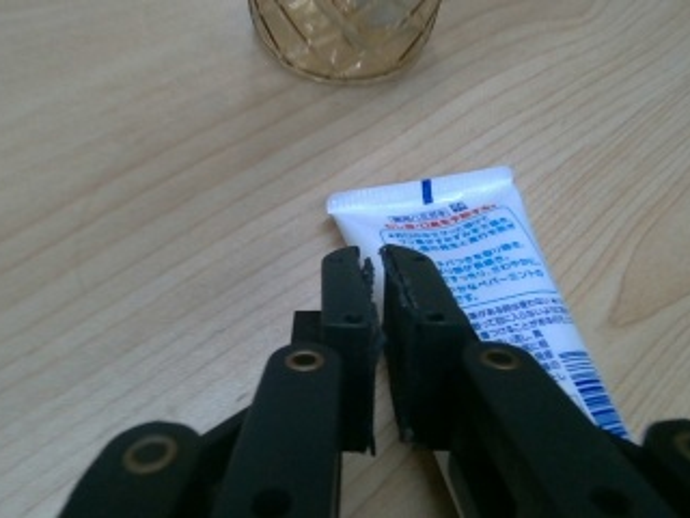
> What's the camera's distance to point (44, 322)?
12.9 centimeters.
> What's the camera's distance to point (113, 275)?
13.6 centimeters.
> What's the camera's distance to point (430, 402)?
7.9 centimeters.
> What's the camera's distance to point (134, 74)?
16.7 centimeters.
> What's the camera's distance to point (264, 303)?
13.8 centimeters.
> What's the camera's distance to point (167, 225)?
14.4 centimeters.
